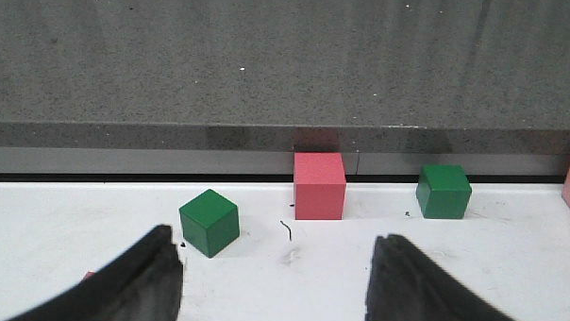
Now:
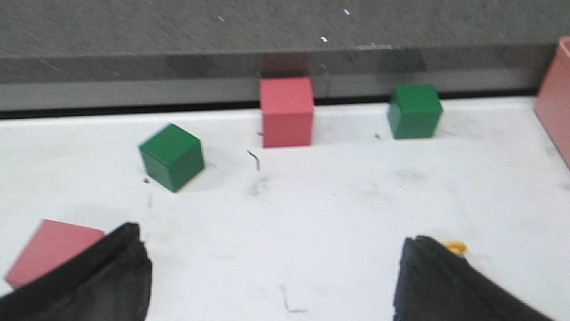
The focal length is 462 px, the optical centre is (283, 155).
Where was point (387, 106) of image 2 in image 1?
[416, 185]
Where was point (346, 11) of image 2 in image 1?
[375, 94]
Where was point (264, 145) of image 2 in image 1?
[297, 217]
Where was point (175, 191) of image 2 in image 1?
[210, 256]
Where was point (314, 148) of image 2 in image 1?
[345, 222]
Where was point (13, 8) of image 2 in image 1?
[72, 81]
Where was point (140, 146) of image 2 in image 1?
[180, 209]
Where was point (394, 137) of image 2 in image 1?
[424, 215]
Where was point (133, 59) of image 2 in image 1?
[179, 129]
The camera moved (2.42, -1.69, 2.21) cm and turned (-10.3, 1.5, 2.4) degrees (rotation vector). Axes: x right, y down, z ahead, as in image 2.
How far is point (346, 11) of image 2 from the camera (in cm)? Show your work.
Match in image 1: (375, 94)
Lens distortion: small
Corrected for the turn = (375, 94) rotated by (10.3, -1.5, -2.4) degrees = (362, 3)
Parallax in x = 362 − 346 = 16 px
Pixels from centre = 362 − 283 = 79 px
Depth = (focal length × move right − pixels from centre × move ahead) / parallax = (462 × 2.42 − 79 × 2.21) / 16 = (1118.04 − 174.59) / 16 = 943.45 / 16 = 59.0 cm
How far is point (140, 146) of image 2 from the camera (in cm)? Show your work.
Match in image 1: (180, 209)
Lens distortion: small
Corrected for the turn = (180, 209) rotated by (10.3, -1.5, -2.4) degrees = (168, 130)
Parallax in x = 168 − 140 = 28 px
Pixels from centre = 168 − 283 = -115 px
Depth = (focal length × move right − pixels from centre × move ahead) / parallax = (462 × 2.42 − (-115) × 2.21) / 28 = (1118.04 − (-254.15)) / 28 = 1372.19 / 28 = 49.0 cm
